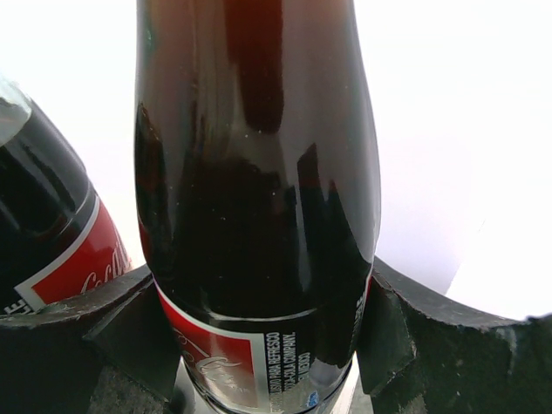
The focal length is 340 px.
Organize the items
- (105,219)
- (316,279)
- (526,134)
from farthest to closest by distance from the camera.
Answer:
1. (526,134)
2. (105,219)
3. (316,279)

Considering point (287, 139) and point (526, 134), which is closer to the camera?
point (287, 139)

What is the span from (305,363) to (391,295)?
30 mm

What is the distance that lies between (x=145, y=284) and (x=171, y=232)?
1.10 inches

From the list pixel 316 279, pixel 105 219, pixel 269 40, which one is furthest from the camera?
pixel 105 219

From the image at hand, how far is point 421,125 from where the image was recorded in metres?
0.358

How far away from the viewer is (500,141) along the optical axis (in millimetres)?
356

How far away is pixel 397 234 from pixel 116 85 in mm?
393

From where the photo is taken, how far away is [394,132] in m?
0.368

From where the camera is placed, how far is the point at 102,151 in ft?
1.453

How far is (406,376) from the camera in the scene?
0.073 m

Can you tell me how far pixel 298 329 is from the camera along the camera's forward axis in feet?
0.279

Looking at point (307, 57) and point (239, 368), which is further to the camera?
point (239, 368)

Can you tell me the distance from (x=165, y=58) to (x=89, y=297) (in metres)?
0.061

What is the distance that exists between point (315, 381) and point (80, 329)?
67 millimetres

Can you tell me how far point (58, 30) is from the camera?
355 millimetres

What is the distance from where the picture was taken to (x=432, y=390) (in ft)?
0.211

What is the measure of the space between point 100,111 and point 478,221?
19.06 inches

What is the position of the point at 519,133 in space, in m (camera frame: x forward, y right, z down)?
(0.346, 0.252, -0.076)

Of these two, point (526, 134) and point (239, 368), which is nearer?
point (239, 368)

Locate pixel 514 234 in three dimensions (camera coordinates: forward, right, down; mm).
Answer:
(370, 262, 31)

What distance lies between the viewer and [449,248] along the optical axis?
0.468 m

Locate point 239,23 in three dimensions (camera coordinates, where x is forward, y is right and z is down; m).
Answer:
(0.059, -0.006, -0.032)
